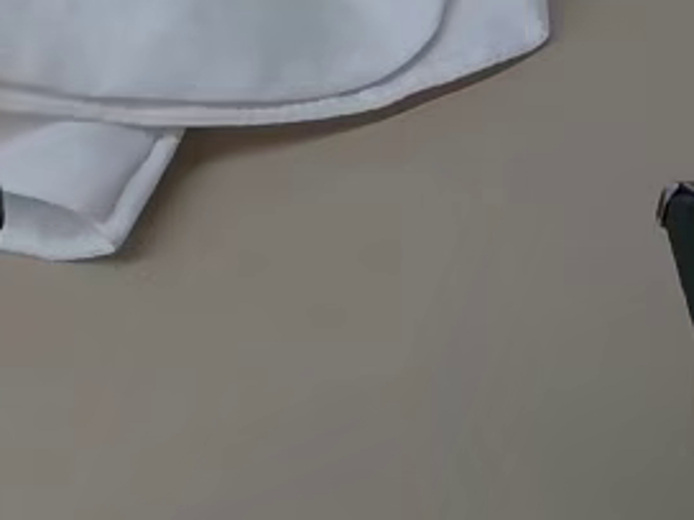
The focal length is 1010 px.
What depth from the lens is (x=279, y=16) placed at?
219 mm

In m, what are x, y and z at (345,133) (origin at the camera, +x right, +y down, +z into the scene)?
(0.000, -0.027, 0.214)

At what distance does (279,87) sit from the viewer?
0.208 metres

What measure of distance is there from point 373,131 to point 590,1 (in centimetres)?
5.3

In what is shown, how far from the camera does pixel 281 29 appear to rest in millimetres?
217

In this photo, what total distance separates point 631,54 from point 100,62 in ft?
0.371

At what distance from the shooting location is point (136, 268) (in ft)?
0.680

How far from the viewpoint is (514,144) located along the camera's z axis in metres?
0.198

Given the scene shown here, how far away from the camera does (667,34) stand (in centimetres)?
20.1

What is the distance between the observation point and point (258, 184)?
211 millimetres

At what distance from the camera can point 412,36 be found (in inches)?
8.26

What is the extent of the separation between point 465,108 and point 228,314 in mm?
64

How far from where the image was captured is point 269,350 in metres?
0.188

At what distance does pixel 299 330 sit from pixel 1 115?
91mm

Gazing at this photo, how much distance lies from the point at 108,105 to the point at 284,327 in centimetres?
6.7

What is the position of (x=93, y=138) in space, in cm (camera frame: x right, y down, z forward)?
(-5.5, -2.6, 21.4)

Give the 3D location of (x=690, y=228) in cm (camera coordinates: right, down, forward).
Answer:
(3.3, -0.3, 10.2)
